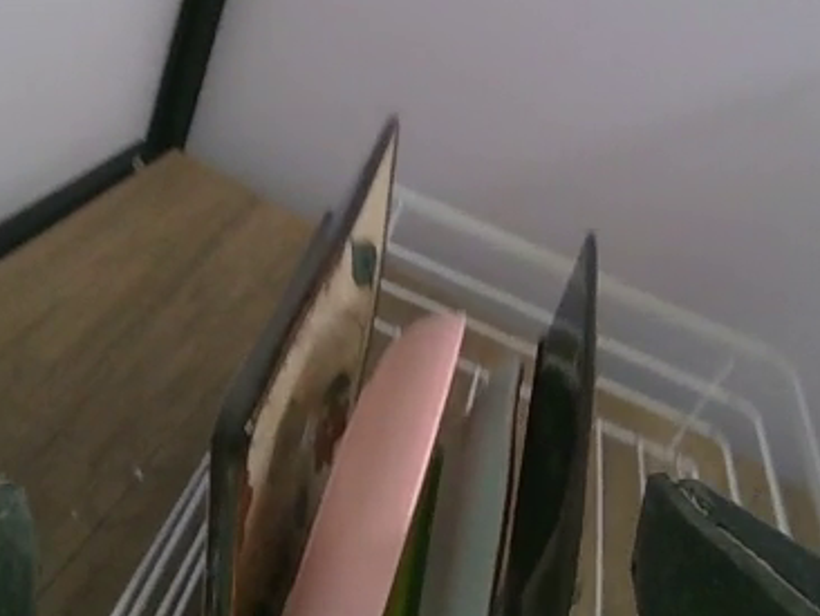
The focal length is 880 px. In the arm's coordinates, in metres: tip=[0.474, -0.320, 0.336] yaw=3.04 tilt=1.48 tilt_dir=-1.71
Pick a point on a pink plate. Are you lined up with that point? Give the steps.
Pink plate: pixel (334, 603)
Where the gripper would land if lowered vertically: below the image
Gap right in the image ≈ 0.047 m
Gap up in the image ≈ 0.103 m
Image right, in the arm's axes = (cos(yaw), sin(yaw)) = (cos(3.04), sin(3.04)) = (-0.995, 0.101)
Image up, in the arm's axes = (-sin(yaw), cos(yaw)) = (-0.101, -0.995)
Move = gap right × image right + gap up × image up = 0.047 × (-0.995, 0.101) + 0.103 × (-0.101, -0.995) = (-0.057, -0.098) m
Target = tip + move = (0.474, -0.320) + (-0.057, -0.098) = (0.417, -0.418) m
Distance to move = √((-0.057)² + (-0.098)²) = 0.113 m
Lined up (within 0.02 m)? 0.113 ≥ 0.02, so no
